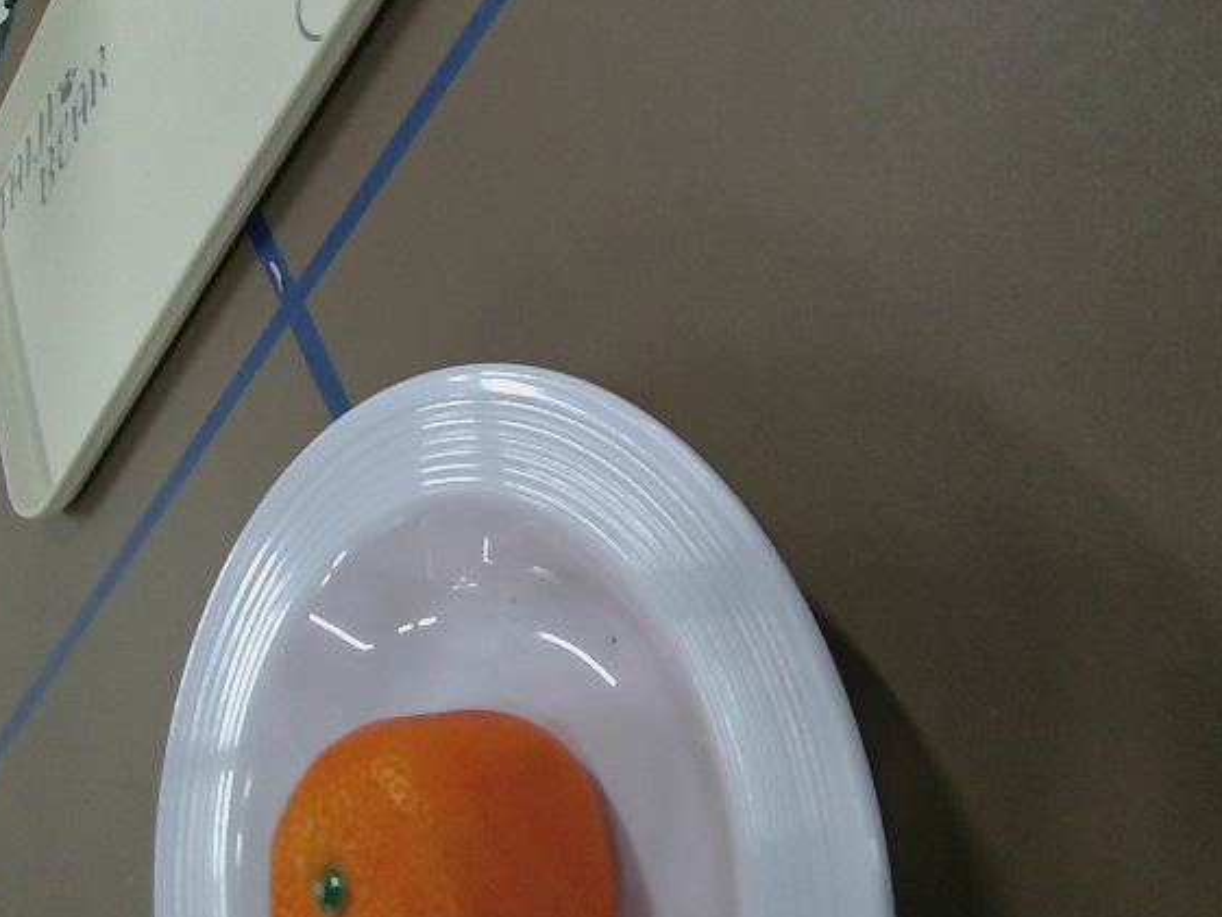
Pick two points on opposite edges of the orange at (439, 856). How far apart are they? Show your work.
Physical span ~ 6.9 cm
Edges: (273, 856), (611, 856)
Apparent span = 611 - 273 = 338 px
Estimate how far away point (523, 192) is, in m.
0.281
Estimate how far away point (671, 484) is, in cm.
18.9
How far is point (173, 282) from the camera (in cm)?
38.1
